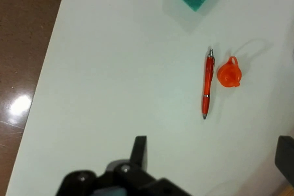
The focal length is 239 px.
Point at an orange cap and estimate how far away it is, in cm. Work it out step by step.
Position in the image: (229, 74)
Opposite edges: (229, 57), (229, 87)
Apparent size = 87 − 57 = 30 px
Actual size ≈ 5.2 cm
Depth = focal length × actual size / apparent size = 239 × 5.2 / 30 = 41.4 cm
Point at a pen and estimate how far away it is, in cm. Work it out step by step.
Position in the image: (208, 82)
Opposite edges: (205, 119), (211, 48)
Apparent size = √((211 − 205)² + (119 − 48)²) = 71 px
Actual size ≈ 13.5 cm
Depth = focal length × actual size / apparent size = 239 × 13.5 / 71 = 45.4 cm
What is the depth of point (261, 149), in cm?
53.8
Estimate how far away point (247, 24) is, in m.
0.396
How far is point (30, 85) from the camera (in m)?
1.223
